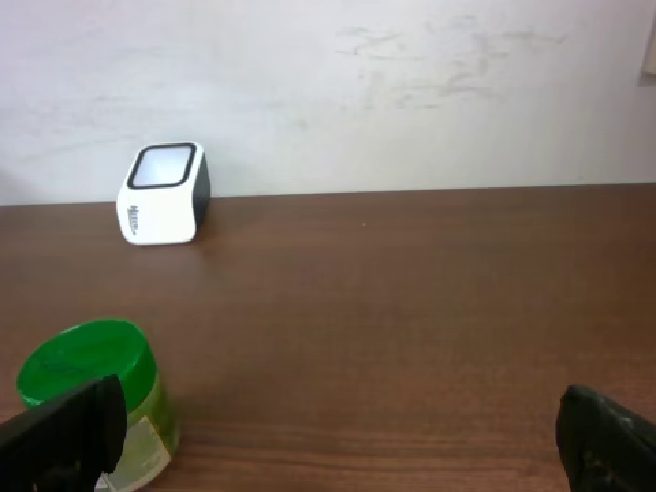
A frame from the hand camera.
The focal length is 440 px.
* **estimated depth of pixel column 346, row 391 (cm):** 32
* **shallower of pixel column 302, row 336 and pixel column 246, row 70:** pixel column 302, row 336
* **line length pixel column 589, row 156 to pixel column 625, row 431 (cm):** 62
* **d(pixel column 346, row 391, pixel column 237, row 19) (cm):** 45
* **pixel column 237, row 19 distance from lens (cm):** 54
